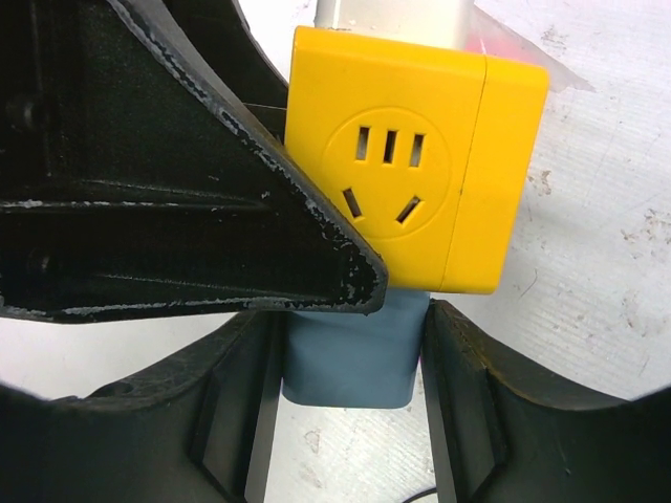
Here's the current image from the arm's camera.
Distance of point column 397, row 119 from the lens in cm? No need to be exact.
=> around 10 centimeters
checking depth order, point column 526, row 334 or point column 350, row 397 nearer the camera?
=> point column 350, row 397
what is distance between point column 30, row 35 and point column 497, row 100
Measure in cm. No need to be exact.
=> around 9 centimeters
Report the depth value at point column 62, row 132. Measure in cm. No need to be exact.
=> around 9 centimeters
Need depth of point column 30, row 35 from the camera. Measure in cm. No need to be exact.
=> around 8 centimeters
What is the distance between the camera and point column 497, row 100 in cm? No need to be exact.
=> around 10 centimeters
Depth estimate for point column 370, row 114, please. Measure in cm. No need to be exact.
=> around 10 centimeters
